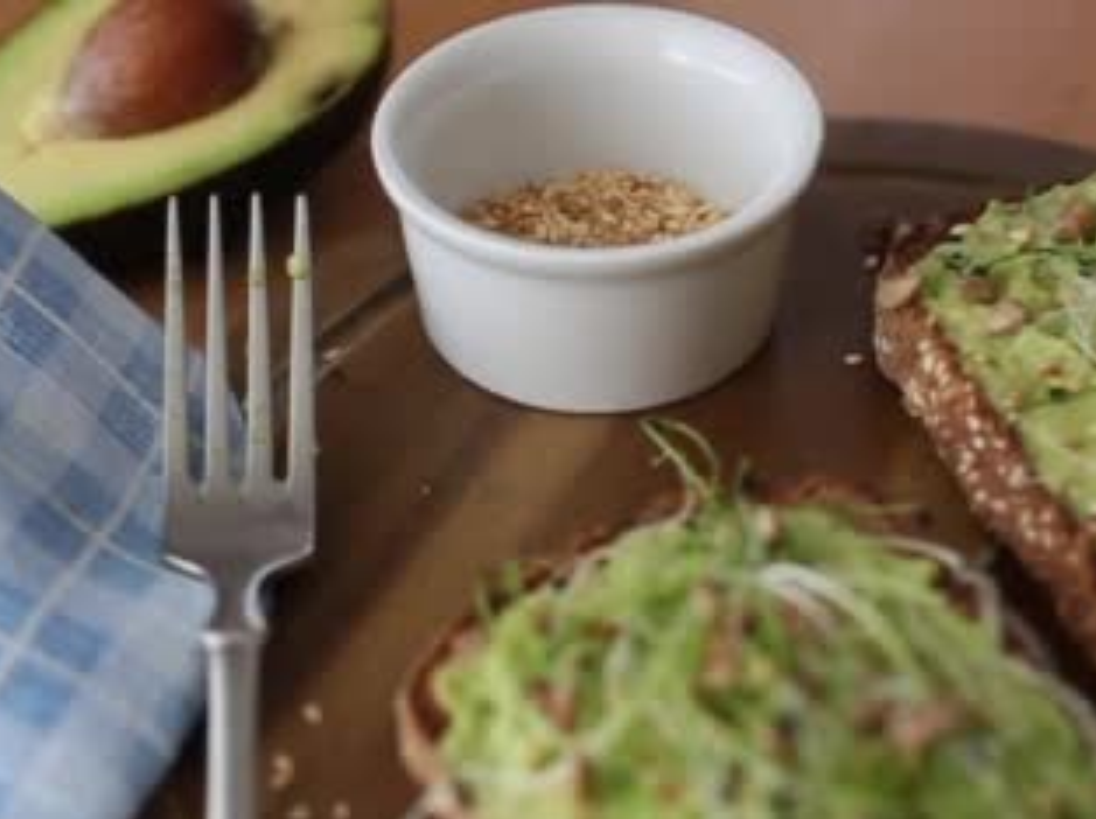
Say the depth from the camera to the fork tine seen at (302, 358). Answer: roughly 52.3 cm
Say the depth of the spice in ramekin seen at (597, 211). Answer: roughly 55.1 cm
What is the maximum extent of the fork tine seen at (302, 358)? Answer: roughly 4.9 cm
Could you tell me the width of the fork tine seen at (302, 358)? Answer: roughly 0.3 cm
